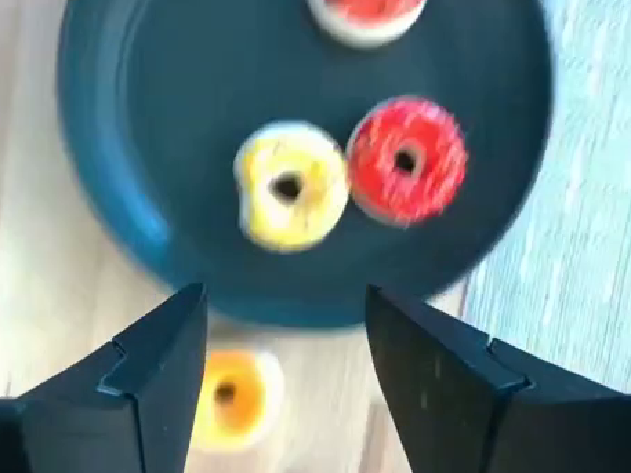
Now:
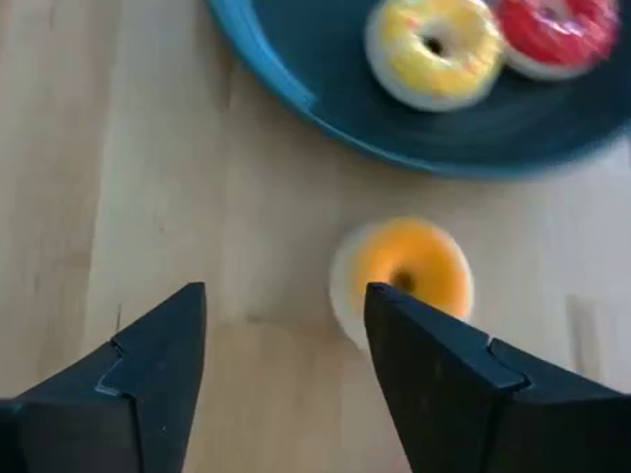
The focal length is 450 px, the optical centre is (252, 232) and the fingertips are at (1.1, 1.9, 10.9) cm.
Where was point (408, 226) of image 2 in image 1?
[233, 352]
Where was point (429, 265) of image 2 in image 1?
[245, 382]
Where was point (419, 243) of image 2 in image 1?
[239, 365]
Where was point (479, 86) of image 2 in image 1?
[319, 232]
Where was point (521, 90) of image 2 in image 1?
[361, 233]
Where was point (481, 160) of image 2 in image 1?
[307, 303]
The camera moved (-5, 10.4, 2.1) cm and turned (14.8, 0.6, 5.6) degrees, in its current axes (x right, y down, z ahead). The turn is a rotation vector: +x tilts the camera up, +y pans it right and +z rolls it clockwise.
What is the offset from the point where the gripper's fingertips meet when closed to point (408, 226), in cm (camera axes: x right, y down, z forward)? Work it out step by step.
Match in image 1: (233, 352)
Lens distortion: small
Without the rotation = (233, 352) rotated by (-14.8, -0.6, -5.6) degrees = (245, 491)
Disparity in y = 491 - 226 = 265 px
Pixels from centre = 491 - 232 = 259 px
Depth = (focal length × move down - pixels from centre × move ahead) / disparity = (450 × 10.4 - 259 × 2.1) / 265 = (4680 - 543.9) / 265 = 4136.1 / 265 = 15.6 cm
Right of the camera = (x - centre x) × depth / focal length = (408 - 252) × 15.6 / 450 = 5.4 cm
Down from the camera = (y - centre y) × depth / focal length = (226 - 232) × 15.6 / 450 = -0.2 cm
Offset = (right, down, depth) - fingertips = (5.4, -0.2, 15.6) - (1.1, 1.9, 10.9) = (4.3, -2.1, 4.7) cm
If I closed now, would that point be between the fingertips? no
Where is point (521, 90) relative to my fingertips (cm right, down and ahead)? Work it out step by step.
Match in image 1: (361, 233)
Lens distortion: small
Without the rotation = (361, 233) rotated by (-14.8, -0.6, -5.6) degrees = (365, 341)
Disparity in y = 341 - 90 = 251 px
Pixels from centre = 341 - 232 = 109 px
Depth = (focal length × move down - pixels from centre × move ahead) / disparity = (450 × 10.4 - 109 × 2.1) / 251 = (4680 - 228.9) / 251 = 4451.1 / 251 = 17.7 cm
Right of the camera ≈ 10.7 cm
Down from the camera ≈ -5.7 cm
Offset = (right, down, depth) - fingertips = (10.7, -5.7, 17.7) - (1.1, 1.9, 10.9) = (9.6, -7.6, 6.8) cm
If I closed now, would that point be between the fingertips? no
